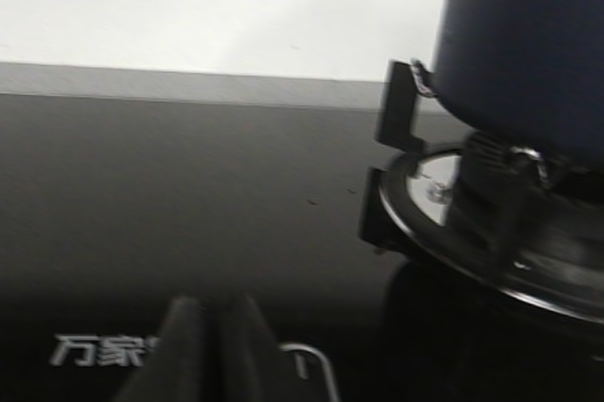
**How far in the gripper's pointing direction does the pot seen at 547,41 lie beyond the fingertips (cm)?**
About 15cm

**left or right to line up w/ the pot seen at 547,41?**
Right

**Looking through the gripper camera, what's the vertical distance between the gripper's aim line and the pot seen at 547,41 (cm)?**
Up 2cm

